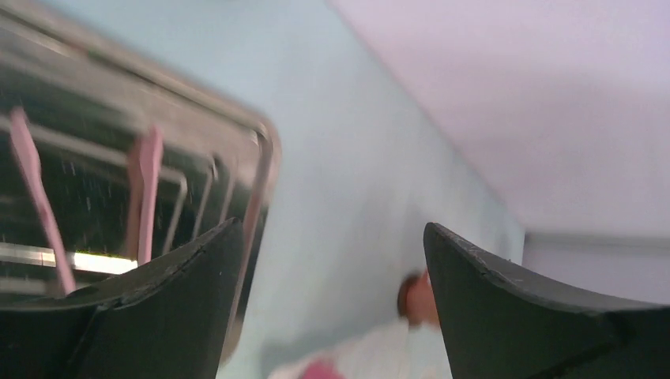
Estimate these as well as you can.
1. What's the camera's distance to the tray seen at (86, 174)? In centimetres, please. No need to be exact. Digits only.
27
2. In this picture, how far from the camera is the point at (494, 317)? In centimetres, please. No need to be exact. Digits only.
8
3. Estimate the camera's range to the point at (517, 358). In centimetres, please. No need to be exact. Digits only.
7
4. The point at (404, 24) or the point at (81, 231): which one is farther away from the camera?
point at (404, 24)
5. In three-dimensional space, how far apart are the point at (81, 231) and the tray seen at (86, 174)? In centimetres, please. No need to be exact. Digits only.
5
